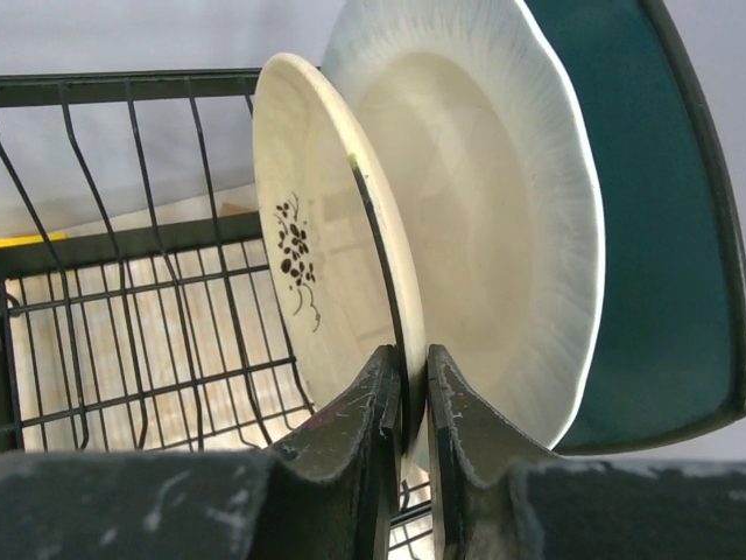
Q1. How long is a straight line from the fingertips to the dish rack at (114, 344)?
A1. 33.4 cm

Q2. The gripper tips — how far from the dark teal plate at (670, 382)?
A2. 6.9 cm

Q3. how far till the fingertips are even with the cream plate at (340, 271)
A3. 5.0 cm

